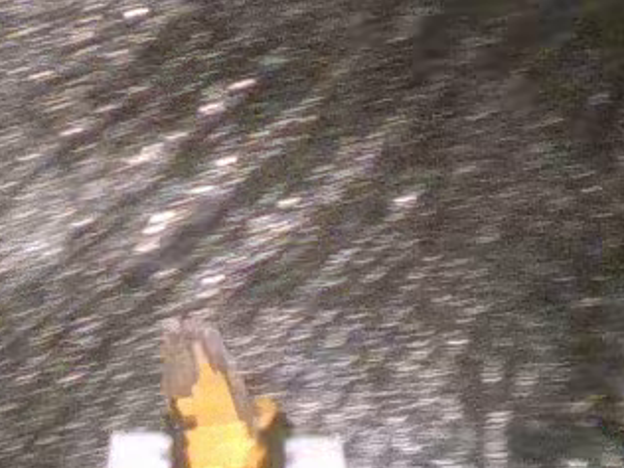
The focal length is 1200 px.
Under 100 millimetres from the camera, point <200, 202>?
no

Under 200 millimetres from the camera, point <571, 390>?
no

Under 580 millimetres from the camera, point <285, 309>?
yes

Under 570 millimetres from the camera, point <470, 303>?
yes

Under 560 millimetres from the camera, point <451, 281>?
yes

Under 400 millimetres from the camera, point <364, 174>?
yes

